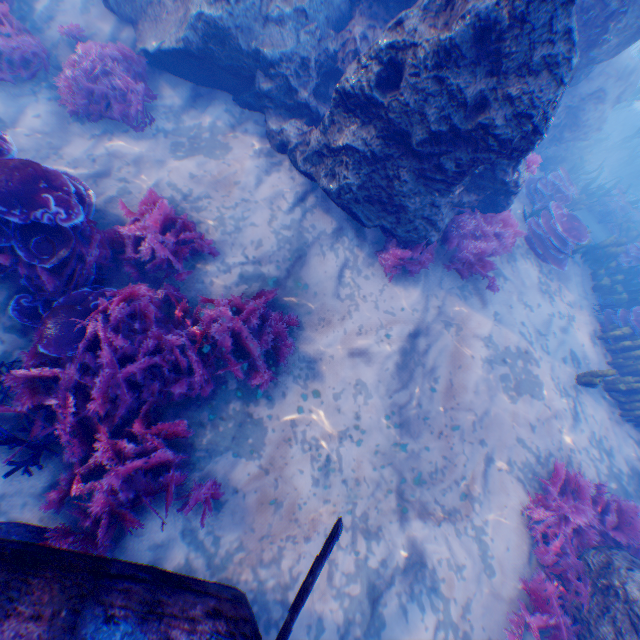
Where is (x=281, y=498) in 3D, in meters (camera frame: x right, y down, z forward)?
(-0.49, 2.29, 4.11)

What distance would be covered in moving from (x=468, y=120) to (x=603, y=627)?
6.72 meters

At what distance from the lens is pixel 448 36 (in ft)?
12.1

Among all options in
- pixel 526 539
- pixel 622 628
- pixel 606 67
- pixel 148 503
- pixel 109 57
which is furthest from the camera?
pixel 606 67

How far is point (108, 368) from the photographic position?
11.5 ft

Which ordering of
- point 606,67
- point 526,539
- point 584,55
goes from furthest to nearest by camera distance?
point 606,67 > point 584,55 > point 526,539

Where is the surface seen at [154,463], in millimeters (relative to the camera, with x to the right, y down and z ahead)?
(-1743, 1512, 3371)

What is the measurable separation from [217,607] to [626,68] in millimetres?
13948

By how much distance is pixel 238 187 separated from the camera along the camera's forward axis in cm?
587

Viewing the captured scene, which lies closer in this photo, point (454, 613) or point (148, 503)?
point (148, 503)

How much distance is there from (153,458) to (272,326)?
2.21 m

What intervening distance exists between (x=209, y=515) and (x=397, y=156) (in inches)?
211

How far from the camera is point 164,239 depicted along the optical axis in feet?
15.3

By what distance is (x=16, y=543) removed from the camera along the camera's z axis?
2350 mm

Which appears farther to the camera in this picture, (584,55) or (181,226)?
(584,55)

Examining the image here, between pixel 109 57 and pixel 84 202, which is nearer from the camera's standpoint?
pixel 84 202

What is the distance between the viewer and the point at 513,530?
16.1ft

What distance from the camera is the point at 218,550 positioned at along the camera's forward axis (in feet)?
11.9

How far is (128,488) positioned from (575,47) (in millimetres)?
6771

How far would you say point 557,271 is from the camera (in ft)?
27.7

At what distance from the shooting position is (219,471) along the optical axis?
398 centimetres

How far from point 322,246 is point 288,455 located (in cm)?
359

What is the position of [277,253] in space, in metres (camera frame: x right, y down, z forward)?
(-0.74, -1.17, 5.61)
